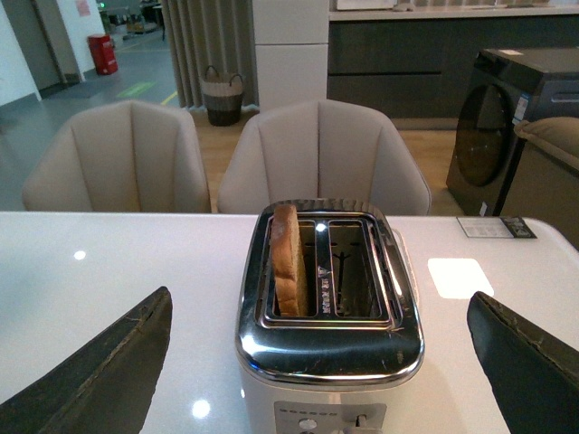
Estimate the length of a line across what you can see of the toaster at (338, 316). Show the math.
Actual size ≈ 14.9 cm
Edge pixels: (237, 316), (418, 316)
Size in the image = 418 − 237 = 181 px
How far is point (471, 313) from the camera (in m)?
0.099
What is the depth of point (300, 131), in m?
0.885
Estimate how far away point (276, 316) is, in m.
0.298
